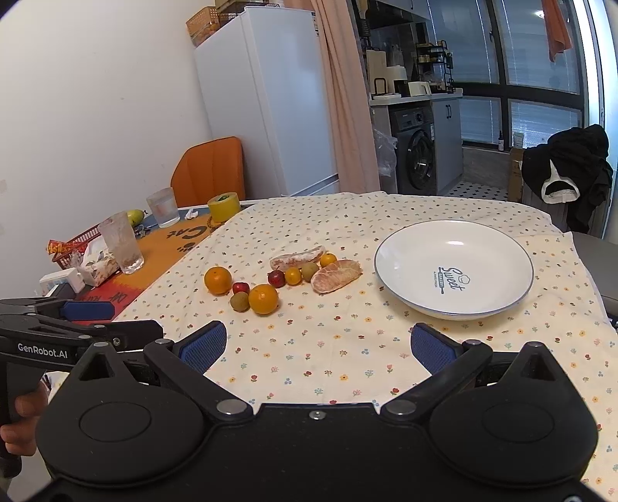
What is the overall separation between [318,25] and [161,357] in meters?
1.444

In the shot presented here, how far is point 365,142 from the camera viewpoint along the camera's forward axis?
4.386 ft

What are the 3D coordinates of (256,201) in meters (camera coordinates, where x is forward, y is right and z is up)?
(0.768, -0.167, 0.147)

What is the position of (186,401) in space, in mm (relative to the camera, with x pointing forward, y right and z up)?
(54, -30, -33)

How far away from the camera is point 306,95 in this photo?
3.664ft

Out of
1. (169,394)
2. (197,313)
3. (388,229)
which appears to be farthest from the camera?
(388,229)

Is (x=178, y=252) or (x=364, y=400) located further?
(x=178, y=252)

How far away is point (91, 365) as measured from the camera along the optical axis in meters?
0.063

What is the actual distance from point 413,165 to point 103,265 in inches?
71.96

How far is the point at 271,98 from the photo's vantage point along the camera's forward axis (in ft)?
3.307

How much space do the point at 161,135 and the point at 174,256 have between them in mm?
992

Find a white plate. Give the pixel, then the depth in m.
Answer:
(410, 247), 0.394 m

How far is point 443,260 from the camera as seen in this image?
1.241 ft

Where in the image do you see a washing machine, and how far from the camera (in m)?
(415, 155), 1.800 m

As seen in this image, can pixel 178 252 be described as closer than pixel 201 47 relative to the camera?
Yes

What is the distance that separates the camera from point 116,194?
1107 millimetres

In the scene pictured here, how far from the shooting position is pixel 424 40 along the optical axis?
6.953 feet

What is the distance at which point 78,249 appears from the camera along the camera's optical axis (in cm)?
55.9

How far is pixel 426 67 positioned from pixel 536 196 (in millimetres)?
2059
